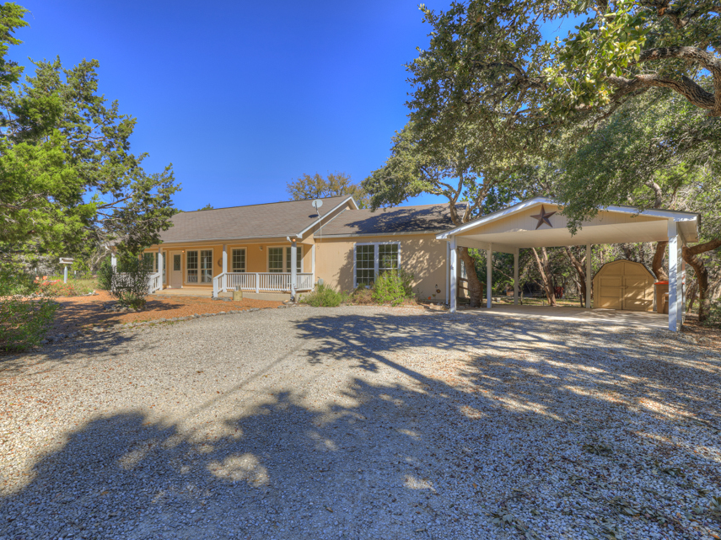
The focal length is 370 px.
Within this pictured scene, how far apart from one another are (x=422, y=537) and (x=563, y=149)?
38.6 ft

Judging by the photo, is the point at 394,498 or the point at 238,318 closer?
the point at 394,498

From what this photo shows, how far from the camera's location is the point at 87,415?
154 inches

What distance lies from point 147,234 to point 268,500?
12.7 meters

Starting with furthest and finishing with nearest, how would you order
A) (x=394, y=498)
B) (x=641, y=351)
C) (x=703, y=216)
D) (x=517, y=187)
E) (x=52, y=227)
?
1. (x=517, y=187)
2. (x=703, y=216)
3. (x=641, y=351)
4. (x=52, y=227)
5. (x=394, y=498)

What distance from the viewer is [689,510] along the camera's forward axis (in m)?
2.55

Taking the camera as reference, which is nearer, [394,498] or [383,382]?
[394,498]

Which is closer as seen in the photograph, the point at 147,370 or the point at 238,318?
the point at 147,370

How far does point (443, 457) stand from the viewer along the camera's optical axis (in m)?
3.23

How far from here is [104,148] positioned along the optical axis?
15.6 m

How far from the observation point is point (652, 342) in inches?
318

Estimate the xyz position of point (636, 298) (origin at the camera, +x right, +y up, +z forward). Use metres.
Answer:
(10.59, -1.12, 14.41)

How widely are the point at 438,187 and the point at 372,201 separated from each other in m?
2.88

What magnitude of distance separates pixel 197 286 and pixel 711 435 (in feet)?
66.3

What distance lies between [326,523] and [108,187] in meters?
13.6

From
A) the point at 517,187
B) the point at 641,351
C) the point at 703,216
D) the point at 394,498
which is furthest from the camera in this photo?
the point at 517,187

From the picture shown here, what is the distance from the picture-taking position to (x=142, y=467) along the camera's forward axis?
298 centimetres

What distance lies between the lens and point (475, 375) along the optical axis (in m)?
5.60

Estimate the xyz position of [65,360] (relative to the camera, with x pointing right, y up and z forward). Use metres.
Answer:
(-4.97, -1.53, 6.09)

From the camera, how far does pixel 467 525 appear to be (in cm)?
241

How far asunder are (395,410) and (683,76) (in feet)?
20.5

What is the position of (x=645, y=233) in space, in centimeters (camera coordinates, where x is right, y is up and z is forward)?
(888, 112, 1174)

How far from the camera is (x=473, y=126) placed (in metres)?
10.1
